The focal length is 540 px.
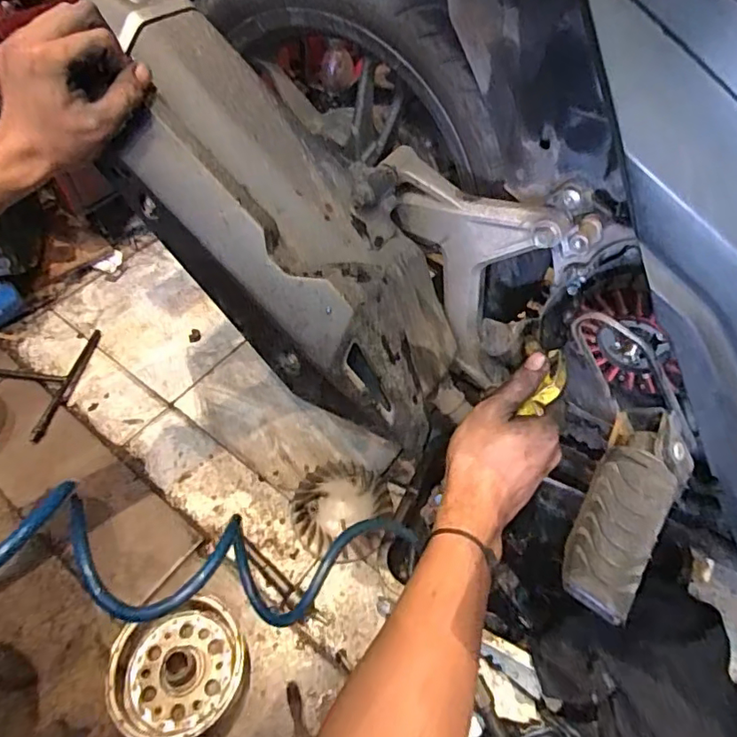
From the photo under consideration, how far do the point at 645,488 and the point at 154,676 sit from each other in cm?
51.2

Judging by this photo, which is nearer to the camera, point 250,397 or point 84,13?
point 84,13

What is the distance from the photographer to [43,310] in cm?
85.3

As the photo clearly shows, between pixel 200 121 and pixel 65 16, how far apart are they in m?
0.108

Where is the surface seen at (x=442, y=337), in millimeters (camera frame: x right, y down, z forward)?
(67, -30, 488)

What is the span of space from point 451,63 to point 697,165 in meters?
0.259

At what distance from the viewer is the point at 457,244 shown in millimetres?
446

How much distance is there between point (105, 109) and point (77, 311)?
1.934 feet

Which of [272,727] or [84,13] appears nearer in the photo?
[84,13]

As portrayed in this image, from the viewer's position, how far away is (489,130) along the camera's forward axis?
42.0 centimetres

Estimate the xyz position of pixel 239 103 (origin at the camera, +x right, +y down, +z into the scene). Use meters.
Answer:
(-0.107, -0.218, 0.419)

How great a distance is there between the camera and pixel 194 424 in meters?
0.746

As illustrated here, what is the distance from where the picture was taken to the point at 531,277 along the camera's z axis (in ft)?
1.704

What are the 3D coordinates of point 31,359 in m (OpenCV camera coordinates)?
(-0.503, -0.015, 0.792)

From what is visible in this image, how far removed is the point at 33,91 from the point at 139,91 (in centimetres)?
6.8

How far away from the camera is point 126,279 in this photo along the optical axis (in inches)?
35.63

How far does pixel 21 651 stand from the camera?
567 mm

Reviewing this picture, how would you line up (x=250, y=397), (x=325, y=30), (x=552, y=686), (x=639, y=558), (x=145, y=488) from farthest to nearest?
(x=250, y=397) → (x=145, y=488) → (x=552, y=686) → (x=325, y=30) → (x=639, y=558)

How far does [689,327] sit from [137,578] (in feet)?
1.964

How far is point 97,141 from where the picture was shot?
0.357 m

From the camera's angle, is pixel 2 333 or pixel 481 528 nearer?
pixel 481 528

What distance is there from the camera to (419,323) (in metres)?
0.470

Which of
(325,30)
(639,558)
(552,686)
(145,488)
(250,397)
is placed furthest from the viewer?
(250,397)
